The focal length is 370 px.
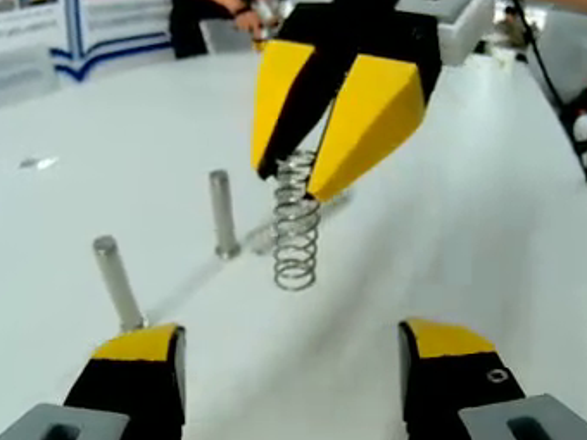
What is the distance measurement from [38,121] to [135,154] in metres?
0.35

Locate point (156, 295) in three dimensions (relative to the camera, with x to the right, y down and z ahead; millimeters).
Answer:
(-81, 48, 205)

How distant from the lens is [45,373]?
14.6cm

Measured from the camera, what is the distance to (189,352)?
0.17m

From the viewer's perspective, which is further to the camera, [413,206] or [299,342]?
[413,206]

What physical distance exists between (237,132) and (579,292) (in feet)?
1.36

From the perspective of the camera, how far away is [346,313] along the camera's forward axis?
0.642 feet

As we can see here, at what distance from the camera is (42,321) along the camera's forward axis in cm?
17.6

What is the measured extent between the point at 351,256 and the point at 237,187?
13.4 cm

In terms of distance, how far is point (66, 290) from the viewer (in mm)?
201

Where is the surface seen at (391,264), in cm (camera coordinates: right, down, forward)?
(6.2, 3.0, 22.9)

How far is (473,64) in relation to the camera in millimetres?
999

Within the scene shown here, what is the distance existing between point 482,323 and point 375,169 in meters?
0.20

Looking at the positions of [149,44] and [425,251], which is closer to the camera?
[425,251]

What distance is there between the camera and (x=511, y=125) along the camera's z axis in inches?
18.53

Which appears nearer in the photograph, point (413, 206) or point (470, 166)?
point (413, 206)

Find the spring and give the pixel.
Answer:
(296, 233)

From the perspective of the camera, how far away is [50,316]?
18.0 cm
